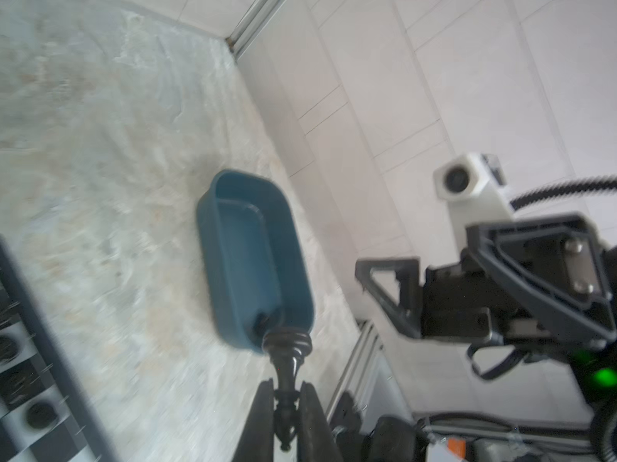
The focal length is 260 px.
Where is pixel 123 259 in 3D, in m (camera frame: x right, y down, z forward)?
(-0.206, 0.030, 0.265)

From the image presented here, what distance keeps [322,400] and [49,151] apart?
1.667ft

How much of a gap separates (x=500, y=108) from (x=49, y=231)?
655 millimetres

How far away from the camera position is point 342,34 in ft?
1.813

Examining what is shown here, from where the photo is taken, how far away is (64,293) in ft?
0.705

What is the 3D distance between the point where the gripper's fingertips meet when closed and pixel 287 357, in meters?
0.013

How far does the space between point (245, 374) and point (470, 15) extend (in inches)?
24.81

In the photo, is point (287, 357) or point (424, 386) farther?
point (424, 386)

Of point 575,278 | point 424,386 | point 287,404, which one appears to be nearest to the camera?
point 287,404

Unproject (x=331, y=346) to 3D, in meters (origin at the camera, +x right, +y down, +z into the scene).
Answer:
(0.044, 0.222, 0.522)

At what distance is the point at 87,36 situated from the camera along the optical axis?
311 millimetres

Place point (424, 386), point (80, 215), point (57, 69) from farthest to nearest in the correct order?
1. point (424, 386)
2. point (57, 69)
3. point (80, 215)

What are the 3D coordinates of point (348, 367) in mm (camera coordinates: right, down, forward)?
(80, 269, 535)

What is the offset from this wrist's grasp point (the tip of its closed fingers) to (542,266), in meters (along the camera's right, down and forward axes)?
(0.142, -0.037, 0.071)

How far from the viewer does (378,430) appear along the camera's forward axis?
0.375 m

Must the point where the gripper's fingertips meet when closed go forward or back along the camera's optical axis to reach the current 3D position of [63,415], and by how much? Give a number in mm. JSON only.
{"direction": "forward", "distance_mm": 85}

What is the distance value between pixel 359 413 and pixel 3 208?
59.5cm

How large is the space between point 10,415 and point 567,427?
0.903 meters

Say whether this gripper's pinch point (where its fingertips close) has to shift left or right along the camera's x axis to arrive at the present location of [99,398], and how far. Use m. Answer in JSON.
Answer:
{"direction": "left", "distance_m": 0.183}

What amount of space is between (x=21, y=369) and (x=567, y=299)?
0.352 m

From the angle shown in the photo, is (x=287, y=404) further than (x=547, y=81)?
No

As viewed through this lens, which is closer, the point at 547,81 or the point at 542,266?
the point at 542,266

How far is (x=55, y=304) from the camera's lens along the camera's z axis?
207 mm

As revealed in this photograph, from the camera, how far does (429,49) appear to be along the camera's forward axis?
1.654ft

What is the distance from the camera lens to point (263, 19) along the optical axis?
599mm

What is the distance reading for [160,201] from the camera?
32.0 centimetres

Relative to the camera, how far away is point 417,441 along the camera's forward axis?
37.2 centimetres
